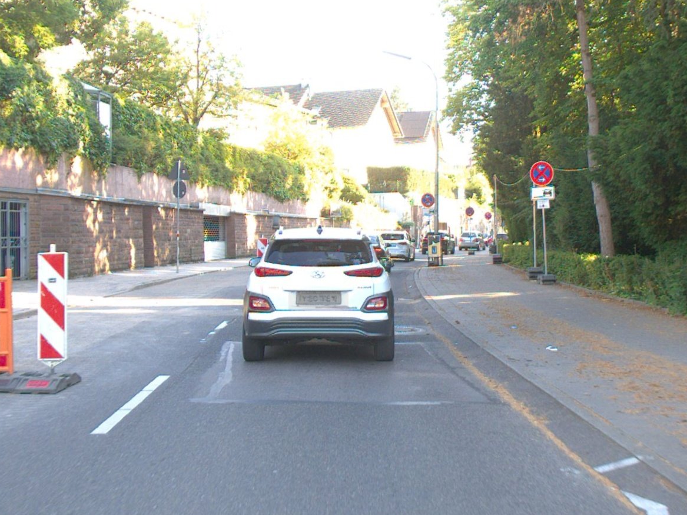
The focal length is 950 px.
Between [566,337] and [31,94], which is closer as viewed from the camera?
[566,337]

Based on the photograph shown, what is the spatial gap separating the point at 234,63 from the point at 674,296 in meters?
36.7

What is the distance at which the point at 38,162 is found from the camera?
2714 cm

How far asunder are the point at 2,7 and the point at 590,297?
24.0 m

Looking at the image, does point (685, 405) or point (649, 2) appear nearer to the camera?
point (685, 405)

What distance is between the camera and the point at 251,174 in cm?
5445

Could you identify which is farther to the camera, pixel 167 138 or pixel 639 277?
pixel 167 138

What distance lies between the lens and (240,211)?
164 ft

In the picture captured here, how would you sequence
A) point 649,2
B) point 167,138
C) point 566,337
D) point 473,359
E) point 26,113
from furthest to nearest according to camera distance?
point 167,138
point 26,113
point 649,2
point 566,337
point 473,359

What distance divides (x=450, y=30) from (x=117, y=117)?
83.1ft

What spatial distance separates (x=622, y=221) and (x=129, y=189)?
729 inches

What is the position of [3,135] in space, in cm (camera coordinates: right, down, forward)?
(-895, -307, 2509)

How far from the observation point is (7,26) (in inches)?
1137

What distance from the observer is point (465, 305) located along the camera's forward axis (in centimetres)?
1846

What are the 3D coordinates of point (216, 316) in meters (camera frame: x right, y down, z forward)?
(-2.29, 1.01, 17.29)

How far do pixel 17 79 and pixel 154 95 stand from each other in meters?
18.9

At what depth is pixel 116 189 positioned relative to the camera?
113 ft

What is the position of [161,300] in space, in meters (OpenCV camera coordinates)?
(-3.99, 0.89, 20.90)

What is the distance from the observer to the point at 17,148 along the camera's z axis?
25.9m

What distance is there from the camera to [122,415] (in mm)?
7913

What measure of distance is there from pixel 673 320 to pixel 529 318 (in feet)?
7.48

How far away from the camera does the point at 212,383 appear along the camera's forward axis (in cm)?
978

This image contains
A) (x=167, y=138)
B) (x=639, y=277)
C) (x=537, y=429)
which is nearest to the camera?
(x=537, y=429)
